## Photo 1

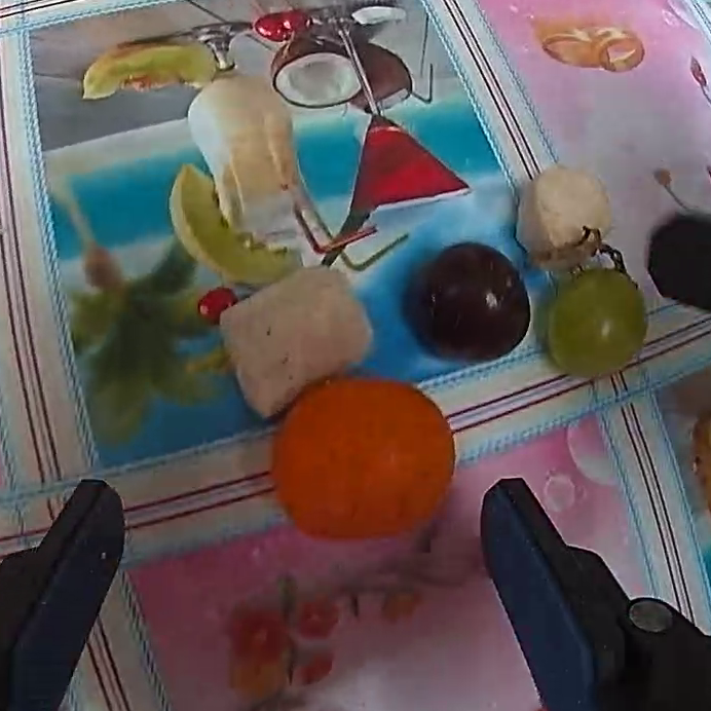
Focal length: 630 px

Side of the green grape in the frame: right.
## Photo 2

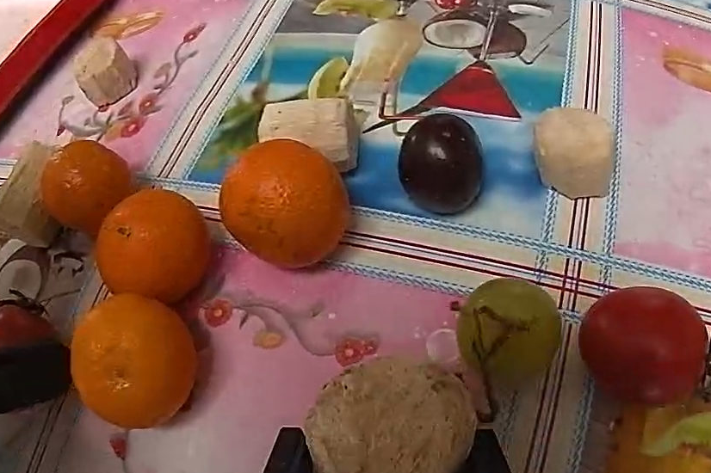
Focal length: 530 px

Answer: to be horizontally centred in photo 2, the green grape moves left.
